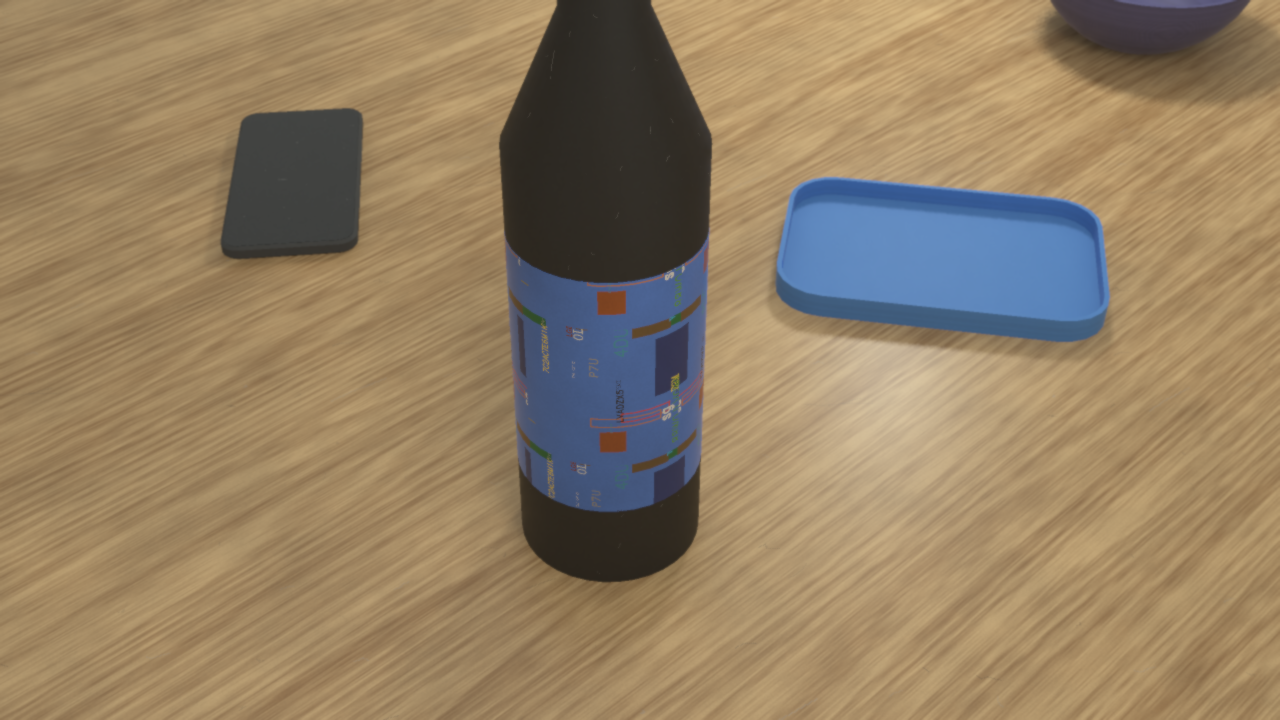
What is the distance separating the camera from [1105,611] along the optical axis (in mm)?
621

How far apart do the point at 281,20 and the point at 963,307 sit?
0.529 m

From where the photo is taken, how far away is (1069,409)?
0.721m

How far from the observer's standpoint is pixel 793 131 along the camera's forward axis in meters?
0.929

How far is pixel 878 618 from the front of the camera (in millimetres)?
617

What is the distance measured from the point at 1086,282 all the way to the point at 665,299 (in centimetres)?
33.2

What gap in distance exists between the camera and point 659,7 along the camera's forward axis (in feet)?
3.493

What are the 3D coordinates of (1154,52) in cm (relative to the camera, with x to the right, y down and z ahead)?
(33.3, -19.9, 99.5)

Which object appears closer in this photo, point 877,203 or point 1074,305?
point 1074,305

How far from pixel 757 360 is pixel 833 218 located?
133 millimetres

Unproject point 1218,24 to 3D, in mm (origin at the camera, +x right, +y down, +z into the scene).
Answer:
(365, -212, 970)

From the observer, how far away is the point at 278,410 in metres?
0.719

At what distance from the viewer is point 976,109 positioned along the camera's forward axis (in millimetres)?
951

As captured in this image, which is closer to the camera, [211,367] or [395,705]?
[395,705]

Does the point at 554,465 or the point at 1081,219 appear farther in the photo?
the point at 1081,219

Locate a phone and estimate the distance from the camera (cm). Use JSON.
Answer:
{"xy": [295, 184], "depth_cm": 86.3}

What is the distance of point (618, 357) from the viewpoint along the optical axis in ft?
1.840

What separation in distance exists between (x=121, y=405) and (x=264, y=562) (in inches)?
5.29
